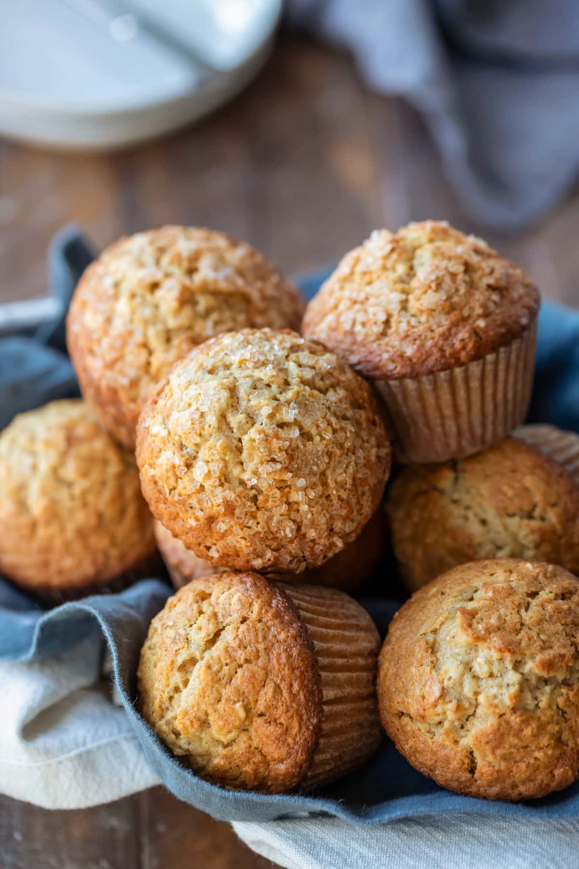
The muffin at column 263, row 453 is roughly 7.4cm across.
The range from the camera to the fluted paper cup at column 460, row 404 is 42.1cm.
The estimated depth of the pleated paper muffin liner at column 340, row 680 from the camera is 38.7cm.
